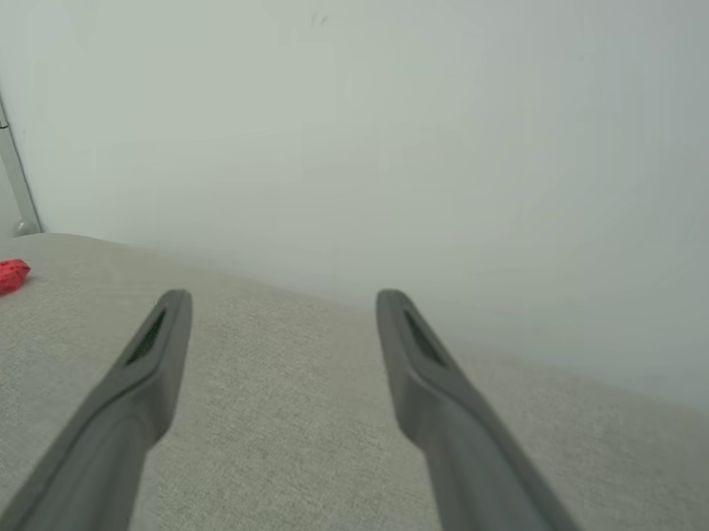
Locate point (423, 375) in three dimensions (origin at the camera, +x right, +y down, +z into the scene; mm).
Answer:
(12, 19, 83)

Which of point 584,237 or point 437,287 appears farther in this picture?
point 437,287

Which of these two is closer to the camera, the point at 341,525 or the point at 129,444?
the point at 129,444

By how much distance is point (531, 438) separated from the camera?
1.034 feet

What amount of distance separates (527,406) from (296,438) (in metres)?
0.165

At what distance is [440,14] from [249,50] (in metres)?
0.226

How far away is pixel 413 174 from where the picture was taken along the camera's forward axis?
0.544 metres

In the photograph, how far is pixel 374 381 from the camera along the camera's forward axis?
0.349m

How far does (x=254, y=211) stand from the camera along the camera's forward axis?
2.127 feet

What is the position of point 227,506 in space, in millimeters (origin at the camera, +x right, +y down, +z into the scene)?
(-69, 132, 243)

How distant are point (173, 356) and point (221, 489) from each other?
203 mm

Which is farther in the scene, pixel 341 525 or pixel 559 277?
pixel 559 277

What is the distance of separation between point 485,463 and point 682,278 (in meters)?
0.509

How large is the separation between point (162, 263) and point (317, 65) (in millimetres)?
288

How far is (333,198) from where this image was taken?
594 mm

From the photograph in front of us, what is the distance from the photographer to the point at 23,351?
0.341 metres

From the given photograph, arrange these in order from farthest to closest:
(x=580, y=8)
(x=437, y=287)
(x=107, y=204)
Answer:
(x=107, y=204), (x=437, y=287), (x=580, y=8)

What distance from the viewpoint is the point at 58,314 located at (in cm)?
39.3

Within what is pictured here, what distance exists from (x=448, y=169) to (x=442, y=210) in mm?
47

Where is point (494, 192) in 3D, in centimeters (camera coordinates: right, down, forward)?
(14.3, -7.7, 52.0)

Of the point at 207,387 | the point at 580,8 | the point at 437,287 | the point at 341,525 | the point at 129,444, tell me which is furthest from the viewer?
the point at 437,287

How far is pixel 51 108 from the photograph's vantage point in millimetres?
735

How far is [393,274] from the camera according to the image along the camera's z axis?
1.989 feet
